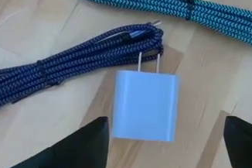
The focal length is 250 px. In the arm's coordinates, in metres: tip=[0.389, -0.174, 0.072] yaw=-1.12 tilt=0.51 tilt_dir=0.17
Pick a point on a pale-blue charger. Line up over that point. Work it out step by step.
Pale-blue charger: at (145, 105)
Going straight down, the gripper lands at: (150, 125)
Error right in the image: about -0.003 m
Error up in the image: about 0.012 m
Image right, in the arm's axes = (cos(yaw), sin(yaw)) = (cos(-1.12), sin(-1.12)) = (0.436, -0.900)
Image up, in the arm's axes = (-sin(yaw), cos(yaw)) = (0.900, 0.436)
Move = error right * image right + error up * image up = -0.003 * (0.436, -0.900) + 0.012 * (0.900, 0.436) = (0.009, 0.008) m
Goal = tip + move = (0.389, -0.174) + (0.009, 0.008) = (0.398, -0.166) m
Length of the move = sqrt(0.009^2 + 0.008^2) = 0.012 m
Lined up before moving (within 0.02 m)? 0.012 < 0.02, so yes
